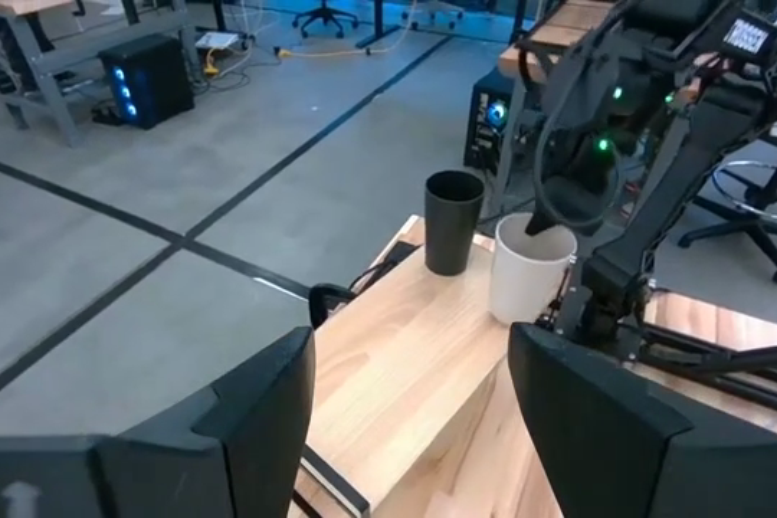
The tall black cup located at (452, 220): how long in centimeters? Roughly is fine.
At full length, the tall black cup located at (452, 220) measures close to 14 cm.
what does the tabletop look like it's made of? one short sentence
It looks like light-coloured wood.
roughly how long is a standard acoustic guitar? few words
About 1 metre
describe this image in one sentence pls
A black robot arm reaches to a white cup next to a taller black one on a wooden surface, with computers and desks in the background and dark gripper jaws in the foreground.
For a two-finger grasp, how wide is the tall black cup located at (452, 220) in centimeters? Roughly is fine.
Side to side, the width of the tall black cup located at (452, 220) is about 7 cm.
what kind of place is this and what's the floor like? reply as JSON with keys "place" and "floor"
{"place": "indoor lab or workshop", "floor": "smooth grey with dark lines"}
